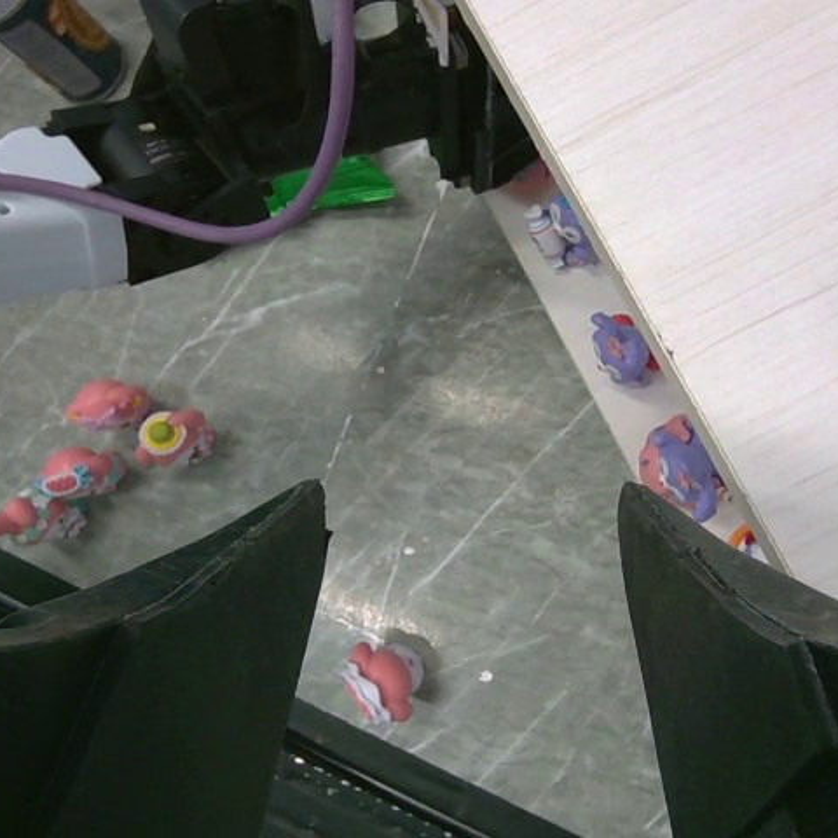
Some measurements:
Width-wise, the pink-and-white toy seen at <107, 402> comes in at 4cm.
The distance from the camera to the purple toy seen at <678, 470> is 38cm.
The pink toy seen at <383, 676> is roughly 5cm across.
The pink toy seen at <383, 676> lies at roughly 46cm from the camera.
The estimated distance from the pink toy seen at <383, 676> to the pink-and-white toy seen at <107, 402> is 30cm.
